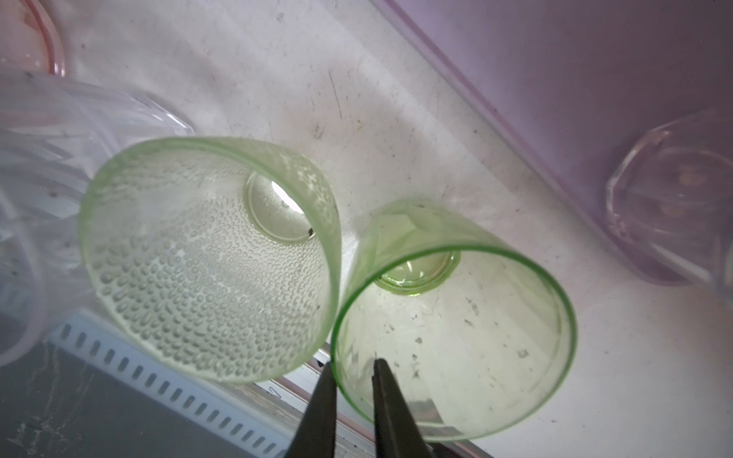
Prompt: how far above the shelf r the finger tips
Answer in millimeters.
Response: 68 mm

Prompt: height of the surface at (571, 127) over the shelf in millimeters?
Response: 0 mm

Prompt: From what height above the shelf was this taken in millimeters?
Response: 138 mm

